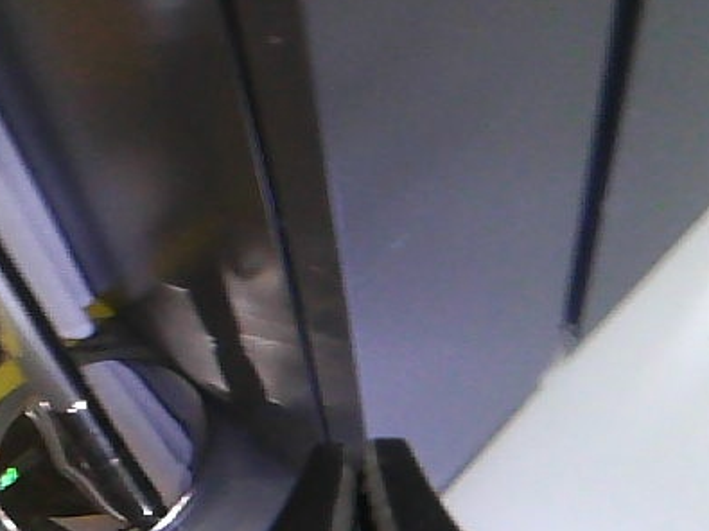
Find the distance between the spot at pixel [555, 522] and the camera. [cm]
116.3 cm
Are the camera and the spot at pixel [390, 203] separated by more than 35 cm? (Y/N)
Y
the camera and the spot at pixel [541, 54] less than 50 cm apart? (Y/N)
N
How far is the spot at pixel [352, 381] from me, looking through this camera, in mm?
817 mm
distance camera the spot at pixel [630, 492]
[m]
1.151 m
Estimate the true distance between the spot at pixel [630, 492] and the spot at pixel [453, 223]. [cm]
56.0 cm
